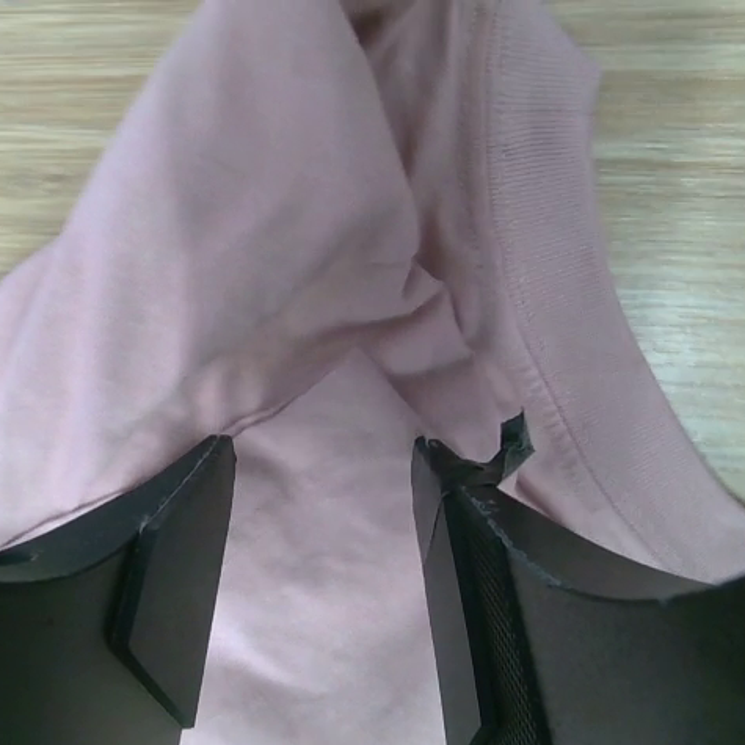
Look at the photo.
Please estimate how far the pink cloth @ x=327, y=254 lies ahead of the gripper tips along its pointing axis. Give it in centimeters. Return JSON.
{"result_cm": 2.7}
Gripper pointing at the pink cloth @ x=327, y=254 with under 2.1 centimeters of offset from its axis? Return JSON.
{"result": false}
